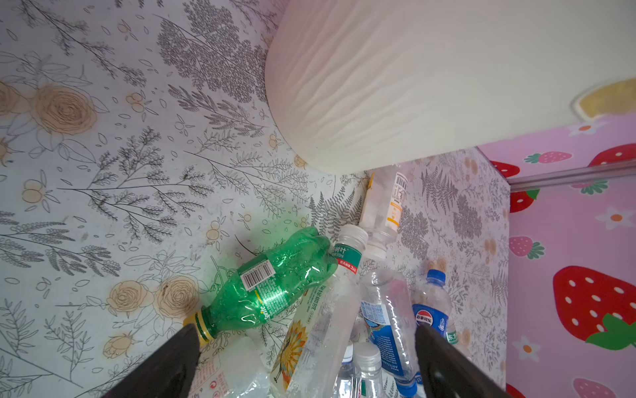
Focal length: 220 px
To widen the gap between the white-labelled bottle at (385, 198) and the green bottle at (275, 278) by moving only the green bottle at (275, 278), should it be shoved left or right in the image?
left

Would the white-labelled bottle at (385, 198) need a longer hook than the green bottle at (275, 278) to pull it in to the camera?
yes

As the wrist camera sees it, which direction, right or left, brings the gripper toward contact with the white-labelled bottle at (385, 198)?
right

